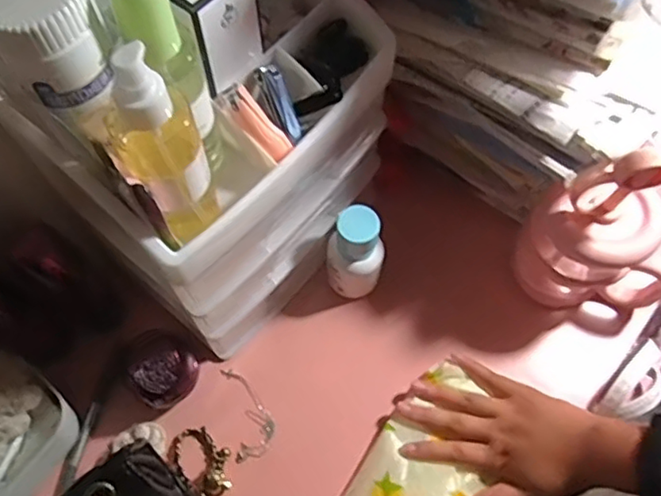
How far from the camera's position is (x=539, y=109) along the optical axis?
44.5 cm

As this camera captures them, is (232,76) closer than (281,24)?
Yes

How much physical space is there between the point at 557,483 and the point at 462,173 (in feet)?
0.953

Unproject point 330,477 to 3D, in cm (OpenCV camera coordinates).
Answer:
(-0.1, 20.2, 53.7)

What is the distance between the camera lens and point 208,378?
55.6 centimetres

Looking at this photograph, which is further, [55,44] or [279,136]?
[279,136]

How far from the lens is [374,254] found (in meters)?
0.533

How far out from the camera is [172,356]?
503mm

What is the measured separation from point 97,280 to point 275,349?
17.6 centimetres

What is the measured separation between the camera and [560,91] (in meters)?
0.447

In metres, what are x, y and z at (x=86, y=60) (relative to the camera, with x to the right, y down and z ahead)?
(-0.125, -0.096, 0.300)

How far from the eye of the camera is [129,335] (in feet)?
1.917

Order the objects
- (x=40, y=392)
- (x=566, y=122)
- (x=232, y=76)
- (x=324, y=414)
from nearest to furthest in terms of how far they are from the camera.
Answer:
(x=232, y=76), (x=566, y=122), (x=40, y=392), (x=324, y=414)

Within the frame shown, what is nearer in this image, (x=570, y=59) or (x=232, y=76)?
(x=232, y=76)

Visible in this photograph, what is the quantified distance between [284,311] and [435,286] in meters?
0.147

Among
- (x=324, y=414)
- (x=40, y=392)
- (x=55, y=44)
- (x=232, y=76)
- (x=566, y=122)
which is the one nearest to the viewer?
(x=55, y=44)

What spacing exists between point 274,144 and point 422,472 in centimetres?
29.9

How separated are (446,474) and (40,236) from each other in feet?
1.230

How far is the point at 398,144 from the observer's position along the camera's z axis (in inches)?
24.58

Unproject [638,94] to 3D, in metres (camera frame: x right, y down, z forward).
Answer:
(0.277, -0.139, 0.566)

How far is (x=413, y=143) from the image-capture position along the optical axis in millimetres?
617

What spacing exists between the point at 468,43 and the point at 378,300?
247 mm

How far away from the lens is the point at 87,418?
1.747ft
